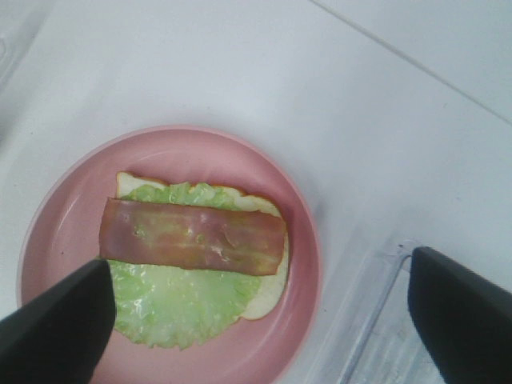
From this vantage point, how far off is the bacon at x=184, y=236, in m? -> Around 0.278 m.
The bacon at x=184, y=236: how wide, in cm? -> Around 4.3 cm.
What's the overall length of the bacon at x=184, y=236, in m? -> Around 0.127 m.
